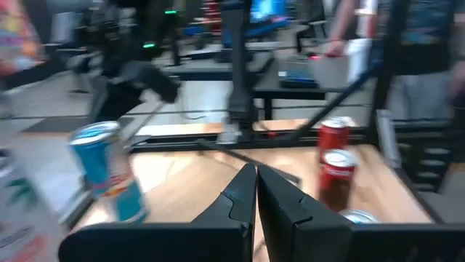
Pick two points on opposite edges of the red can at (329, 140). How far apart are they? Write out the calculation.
True size ≈ 6.1 cm
Endpoints: (319, 140), (346, 140)
Size in pixels = 346 - 319 = 27 px
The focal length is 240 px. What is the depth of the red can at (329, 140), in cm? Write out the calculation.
Depth = focal length · true size / size in pixels = 240 · 6.1 / 27 = 54.2 cm
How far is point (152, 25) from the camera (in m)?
0.305
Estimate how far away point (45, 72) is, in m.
4.622
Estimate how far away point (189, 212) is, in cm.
32.5
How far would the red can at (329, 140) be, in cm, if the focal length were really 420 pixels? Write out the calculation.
Depth = focal length · true size / size in pixels = 420 · 6.1 / 27 = 94.9 cm
